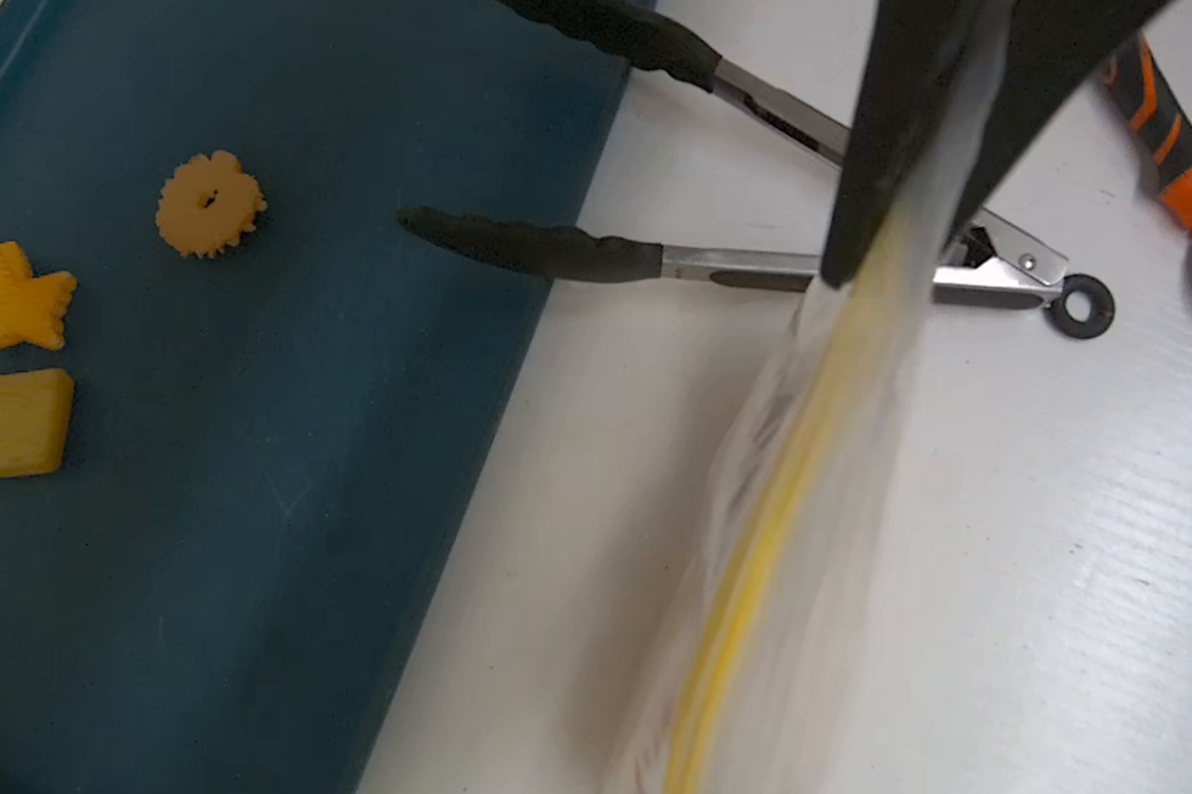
[request] Is the orange frilled round cookie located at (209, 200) broader than 90 mm?
A. Yes B. No
[reply] B
[request] Horizontal centring check: should the orange frilled round cookie move left or right, with the camera held still?
A. left B. right
[reply] B
